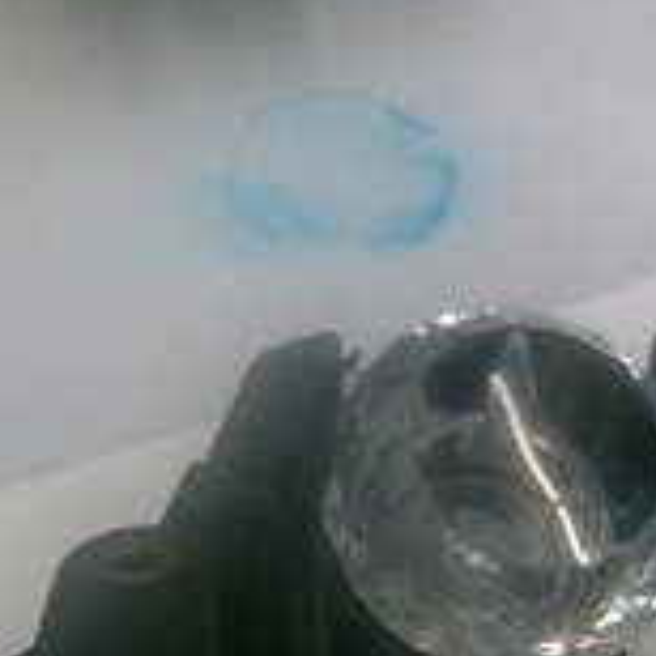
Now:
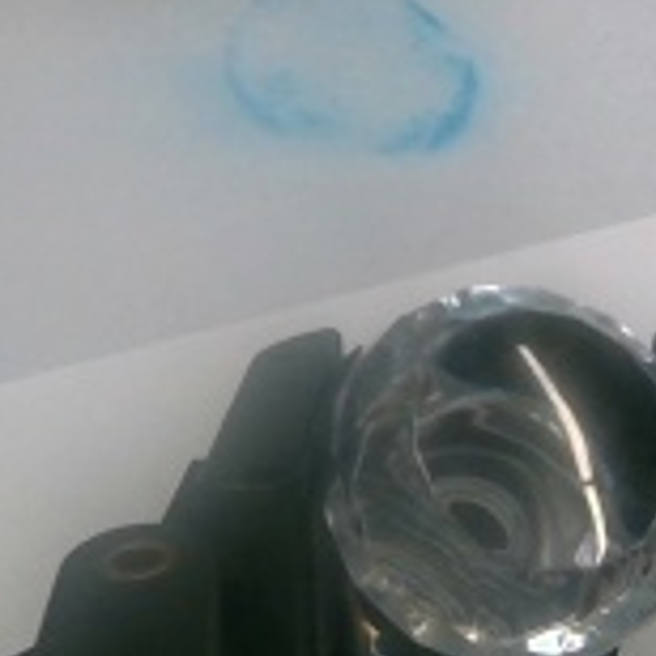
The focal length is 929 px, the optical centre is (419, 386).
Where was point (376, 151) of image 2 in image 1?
[367, 247]
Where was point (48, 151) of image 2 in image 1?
[71, 271]
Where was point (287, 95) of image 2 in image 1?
[284, 203]
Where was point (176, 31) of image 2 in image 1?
[183, 155]
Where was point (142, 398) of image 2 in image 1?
[158, 488]
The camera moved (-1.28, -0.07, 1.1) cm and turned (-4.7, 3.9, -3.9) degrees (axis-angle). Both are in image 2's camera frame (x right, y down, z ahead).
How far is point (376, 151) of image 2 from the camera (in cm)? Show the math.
Same point in image 1: (367, 247)
Lens distortion: small
Without the rotation = (367, 247) rotated by (4.7, -3.9, 3.9) degrees = (314, 161)
Shift in x = 314 − 376 = -62 px
Pixels from centre = 314 − 419 = -105 px
Depth = (focal length × move right − pixels from centre × move ahead) / shift = (929 × (-1.28) − (-105) × 1.1) / (-62) = (-1189.12 − (-115.5)) / (-62) = -1073.62 / (-62) = 17.3 cm
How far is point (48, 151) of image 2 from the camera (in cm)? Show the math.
Same point in image 1: (71, 271)
Lens distortion: small
Without the rotation = (71, 271) rotated by (4.7, -3.9, 3.9) degrees = (3, 161)
Shift in x = 3 − 48 = -45 px
Pixels from centre = 3 − 419 = -416 px
Depth = (focal length × move right − pixels from centre × move ahead) / shift = (929 × (-1.28) − (-416) × 1.1) / (-45) = (-1189.12 − (-457.6)) / (-45) = -731.52 / (-45) = 16.3 cm
